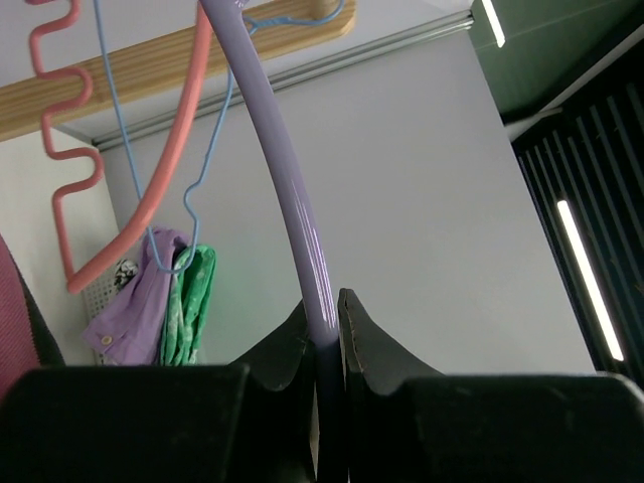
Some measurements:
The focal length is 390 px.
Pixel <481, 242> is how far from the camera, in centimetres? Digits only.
89.1
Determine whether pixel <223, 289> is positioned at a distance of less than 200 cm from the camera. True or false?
True
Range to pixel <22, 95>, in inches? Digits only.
15.1
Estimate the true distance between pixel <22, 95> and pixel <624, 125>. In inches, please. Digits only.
99.5
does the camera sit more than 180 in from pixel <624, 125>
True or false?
False
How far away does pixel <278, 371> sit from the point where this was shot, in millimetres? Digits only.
73
